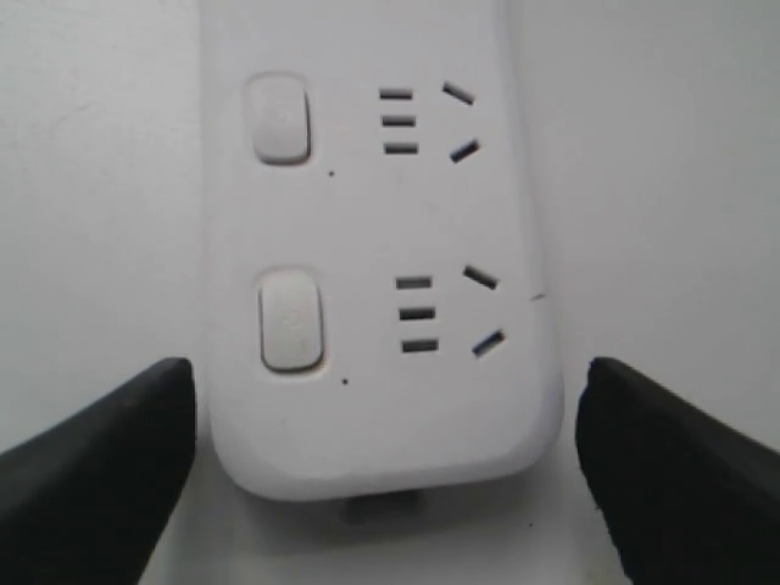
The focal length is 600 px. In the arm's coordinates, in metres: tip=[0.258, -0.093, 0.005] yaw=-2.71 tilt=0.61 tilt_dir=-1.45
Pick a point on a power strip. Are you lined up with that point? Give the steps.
Power strip: pixel (383, 347)
Where the gripper would land if lowered vertically: (396, 425)
Offset right in the picture ≈ -0.004 m
Offset up in the picture ≈ 0.014 m
Picture right, in the arm's axes = (cos(yaw), sin(yaw)) = (cos(-2.71), sin(-2.71)) = (-0.908, -0.418)
Picture up, in the arm's axes = (-sin(yaw), cos(yaw)) = (0.418, -0.908)
Move = offset right × picture right + offset up × picture up = -0.004 × (-0.908, -0.418) + 0.014 × (0.418, -0.908) = (0.009, -0.011) m
New position = tip + move = (0.258, -0.093) + (0.009, -0.011) = (0.267, -0.104) m
Length of the move = √(0.009² + (-0.011)²) = 0.014 m
Lined up (within 0.02 m)? 0.014 < 0.02, so yes
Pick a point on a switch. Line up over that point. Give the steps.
Switch: pixel (277, 109)
Where the gripper would land if lowered vertically: (396, 425)
Offset right in the picture ≈ -0.026 m
Offset up in the picture ≈ 0.064 m
Picture right, in the arm's axes = (cos(yaw), sin(yaw)) = (cos(-2.71), sin(-2.71)) = (-0.908, -0.418)
Picture up, in the arm's axes = (-sin(yaw), cos(yaw)) = (0.418, -0.908)
Move = offset right × picture right + offset up × picture up = -0.026 × (-0.908, -0.418) + 0.064 × (0.418, -0.908) = (0.050, -0.047) m
New position = tip + move = (0.258, -0.093) + (0.050, -0.047) = (0.308, -0.140) m
Length of the move = √(0.050² + (-0.047)²) = 0.069 m
Lined up before the move (within 0.02 m)? 0.069 ≥ 0.02, so no
